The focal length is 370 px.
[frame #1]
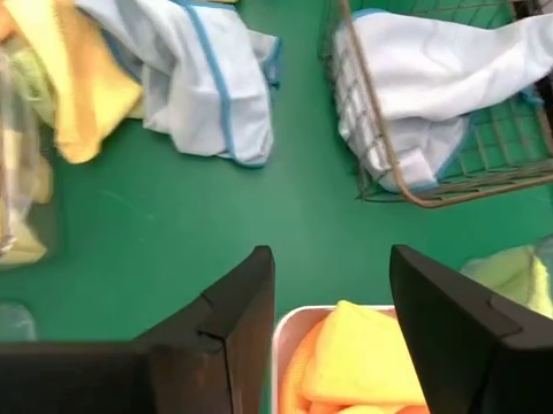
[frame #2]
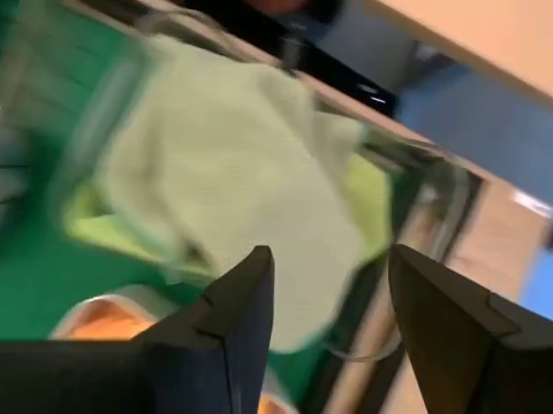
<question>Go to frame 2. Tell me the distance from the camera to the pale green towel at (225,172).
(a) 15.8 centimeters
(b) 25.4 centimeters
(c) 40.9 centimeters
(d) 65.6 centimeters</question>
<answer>(b) 25.4 centimeters</answer>
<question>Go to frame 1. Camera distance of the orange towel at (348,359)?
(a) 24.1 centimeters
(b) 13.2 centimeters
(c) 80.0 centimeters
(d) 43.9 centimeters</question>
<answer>(a) 24.1 centimeters</answer>
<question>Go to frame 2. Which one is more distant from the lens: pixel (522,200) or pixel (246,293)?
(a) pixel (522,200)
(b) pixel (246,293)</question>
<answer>(a) pixel (522,200)</answer>
